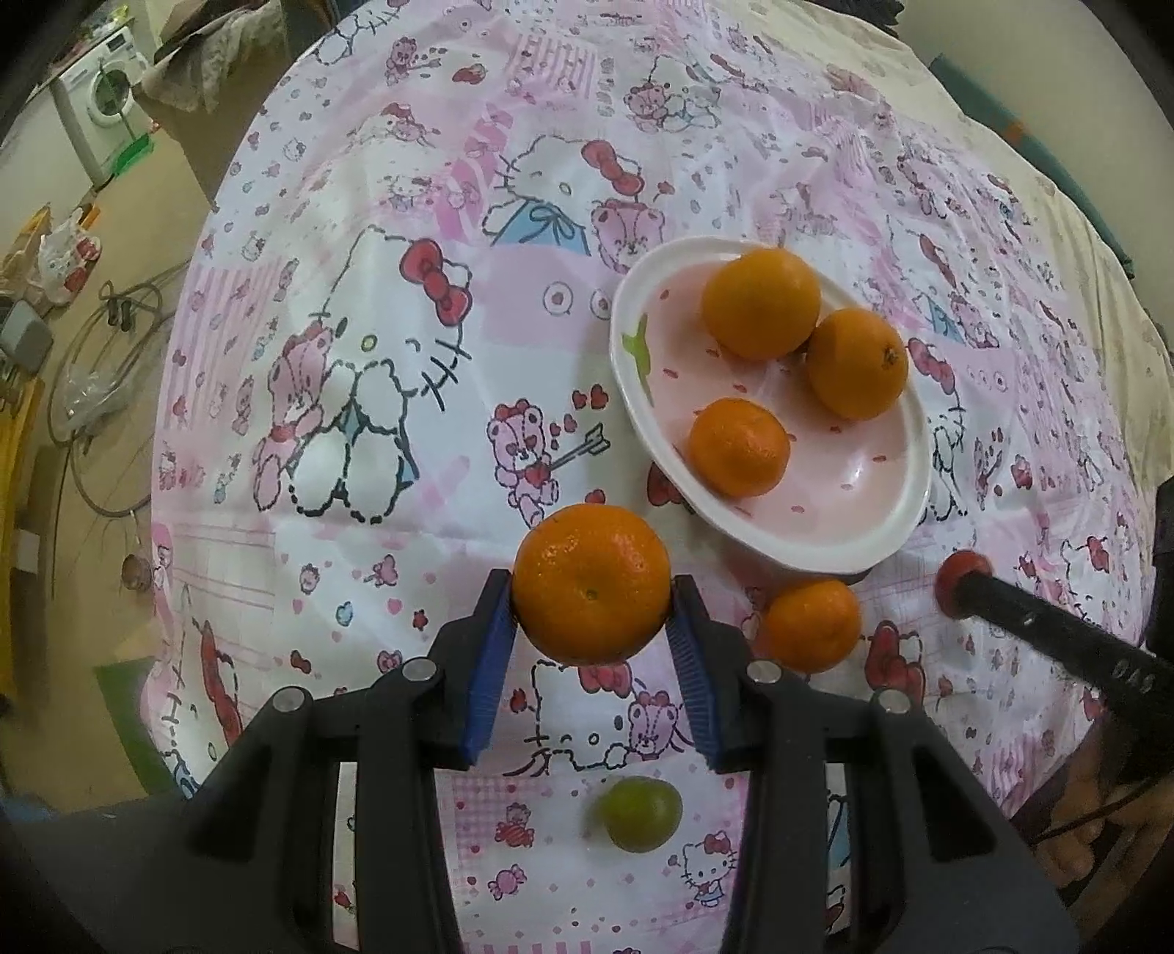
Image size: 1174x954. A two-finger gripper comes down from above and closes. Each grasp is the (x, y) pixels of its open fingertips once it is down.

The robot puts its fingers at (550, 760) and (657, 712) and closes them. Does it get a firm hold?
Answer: No

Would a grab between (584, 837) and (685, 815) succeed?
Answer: Yes

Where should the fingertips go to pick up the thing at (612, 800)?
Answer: [[586, 853], [685, 762]]

